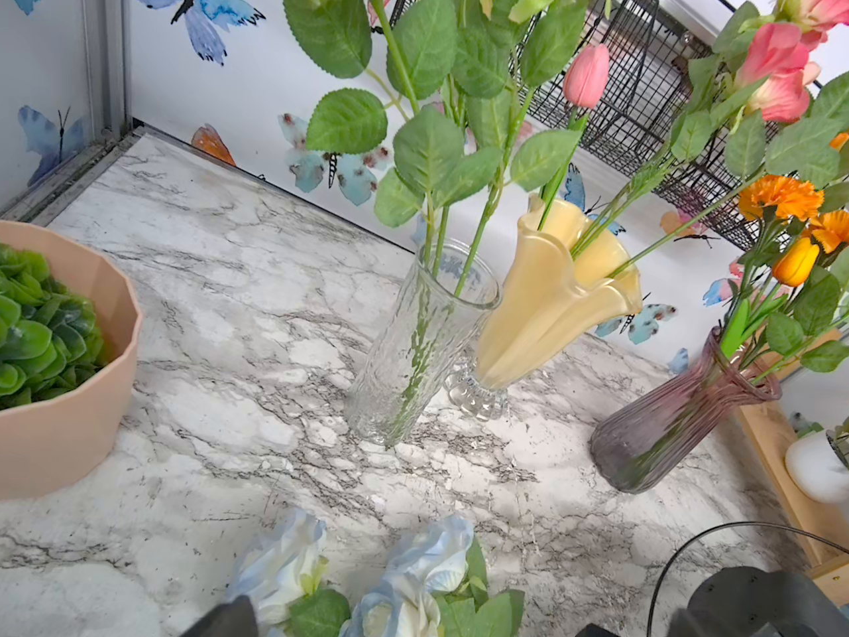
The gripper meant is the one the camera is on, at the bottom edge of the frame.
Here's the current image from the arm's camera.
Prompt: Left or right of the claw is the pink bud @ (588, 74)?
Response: I'd say right.

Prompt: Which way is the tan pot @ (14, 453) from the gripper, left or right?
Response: That's left.

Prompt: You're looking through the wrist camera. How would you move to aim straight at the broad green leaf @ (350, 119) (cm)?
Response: Needs 6.4 cm to the left and 9.5 cm up to point at the broad green leaf @ (350, 119).

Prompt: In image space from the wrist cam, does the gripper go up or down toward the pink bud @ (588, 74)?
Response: Up, as the camera sees it.

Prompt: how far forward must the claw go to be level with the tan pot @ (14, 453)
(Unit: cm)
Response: 14.2 cm more.

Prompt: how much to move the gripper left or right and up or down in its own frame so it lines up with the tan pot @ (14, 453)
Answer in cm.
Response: To center the tan pot @ (14, 453) on the tool axis, the gripper moves 25.0 cm to the left and 6.2 cm down.

